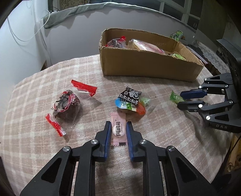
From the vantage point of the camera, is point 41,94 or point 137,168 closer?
point 137,168

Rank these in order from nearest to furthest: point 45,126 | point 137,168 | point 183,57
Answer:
point 137,168, point 45,126, point 183,57

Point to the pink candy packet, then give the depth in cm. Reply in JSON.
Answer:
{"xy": [117, 129], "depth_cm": 12.2}

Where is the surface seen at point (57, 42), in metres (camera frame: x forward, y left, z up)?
(0.429, 0.411, 0.389)

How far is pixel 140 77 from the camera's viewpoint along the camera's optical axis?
0.617 feet

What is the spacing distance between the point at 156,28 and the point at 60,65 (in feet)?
2.58

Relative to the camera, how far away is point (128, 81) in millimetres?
179

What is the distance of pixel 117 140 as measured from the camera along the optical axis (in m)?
0.11

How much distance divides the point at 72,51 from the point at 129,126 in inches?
26.18

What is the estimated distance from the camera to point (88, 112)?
0.14 metres

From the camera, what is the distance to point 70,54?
0.54 metres

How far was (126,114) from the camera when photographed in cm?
13.8

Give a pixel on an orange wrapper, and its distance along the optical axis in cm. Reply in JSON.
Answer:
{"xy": [141, 110], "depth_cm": 13.2}

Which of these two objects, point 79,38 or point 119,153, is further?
point 79,38

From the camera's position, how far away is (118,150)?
0.11 m

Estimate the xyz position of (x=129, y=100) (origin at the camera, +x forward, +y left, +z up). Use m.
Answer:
(0.127, -0.015, 0.000)

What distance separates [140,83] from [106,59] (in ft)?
0.27

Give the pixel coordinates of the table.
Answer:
(37, 84)

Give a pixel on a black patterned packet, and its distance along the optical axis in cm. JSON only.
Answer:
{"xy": [130, 95], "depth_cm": 13.4}

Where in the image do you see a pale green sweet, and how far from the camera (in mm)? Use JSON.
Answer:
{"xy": [145, 100], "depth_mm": 140}

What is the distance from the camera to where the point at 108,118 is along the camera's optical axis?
133mm
